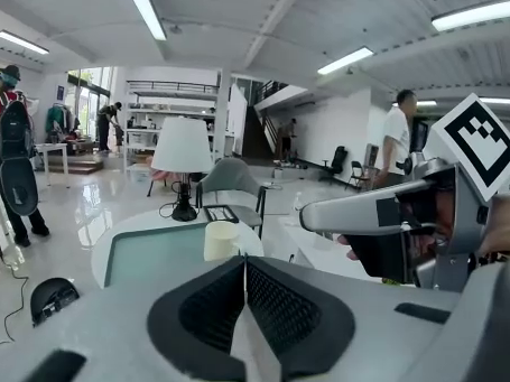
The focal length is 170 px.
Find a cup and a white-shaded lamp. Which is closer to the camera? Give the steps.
Cup: at (222, 234), depth ≈ 37.3 cm
White-shaded lamp: at (182, 149), depth ≈ 49.9 cm
Compare the depths: 37.3 < 49.9
Closer to the camera: cup
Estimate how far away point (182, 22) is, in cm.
204.5
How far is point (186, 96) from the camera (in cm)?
349.4
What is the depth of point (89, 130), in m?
4.04
